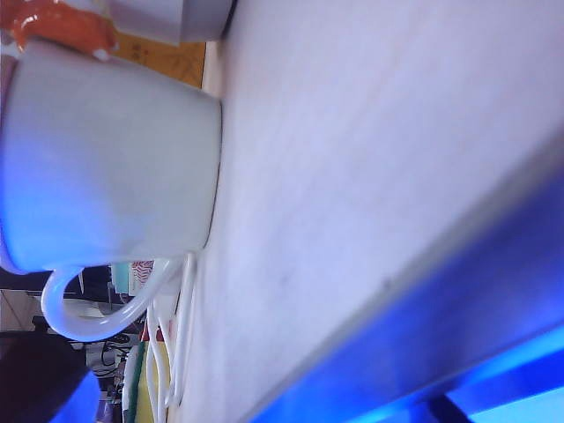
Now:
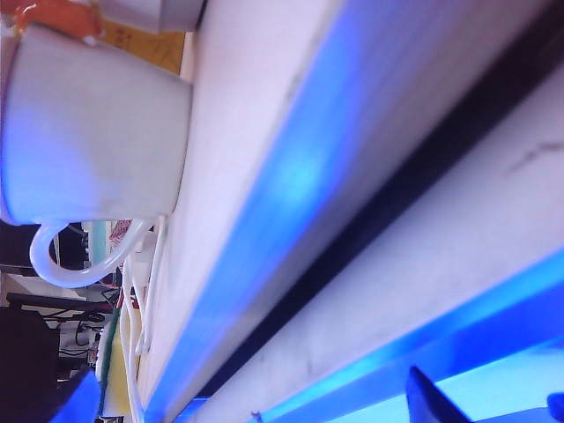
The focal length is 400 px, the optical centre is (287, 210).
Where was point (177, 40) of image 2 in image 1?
[197, 54]
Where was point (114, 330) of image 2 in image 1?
[139, 369]
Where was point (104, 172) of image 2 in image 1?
[122, 210]
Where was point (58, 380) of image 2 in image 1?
hidden
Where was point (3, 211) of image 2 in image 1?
[5, 261]
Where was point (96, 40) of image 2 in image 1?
[108, 54]
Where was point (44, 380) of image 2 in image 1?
hidden
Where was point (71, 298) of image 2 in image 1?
hidden
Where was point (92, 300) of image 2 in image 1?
hidden
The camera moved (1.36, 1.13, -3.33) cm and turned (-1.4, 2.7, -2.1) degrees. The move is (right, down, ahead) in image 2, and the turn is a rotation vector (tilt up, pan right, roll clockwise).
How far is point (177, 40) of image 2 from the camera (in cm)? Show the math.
In image 1: (197, 54)
Lens distortion: small
With the camera's turn undone = (197, 54) rotated by (1.4, -2.7, 2.1) degrees = (182, 37)
Shift in x = 182 − 177 = 5 px, too small to triangulate
Depth by eye ≈ 35.9 cm
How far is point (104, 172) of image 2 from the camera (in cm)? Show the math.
In image 1: (122, 210)
Lens distortion: small
With the camera's turn undone = (122, 210) rotated by (1.4, -2.7, 2.1) degrees = (100, 194)
Shift in y = 194 − 172 = 22 px
Pixels from centre = 194 − 210 = -16 px
Depth = (focal length × move down − pixels from centre × move ahead) / shift = (400 × 1.13 − (-16) × (-3.33)) / 22 = (452 − 53.28) / 22 = 398.72 / 22 = 18.1 cm
